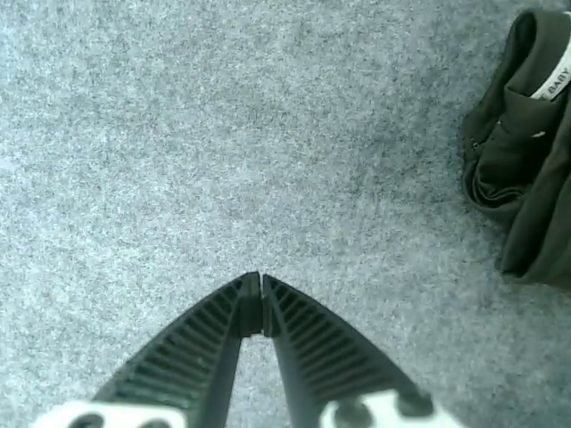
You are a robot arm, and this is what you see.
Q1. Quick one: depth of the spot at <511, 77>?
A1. about 19.1 centimetres

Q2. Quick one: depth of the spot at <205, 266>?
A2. about 23.8 centimetres

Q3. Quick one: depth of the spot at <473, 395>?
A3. about 23.2 centimetres

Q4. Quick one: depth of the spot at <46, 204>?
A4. about 24.3 centimetres

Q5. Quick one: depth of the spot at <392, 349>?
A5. about 23.2 centimetres

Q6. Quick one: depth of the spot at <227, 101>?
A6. about 22.4 centimetres

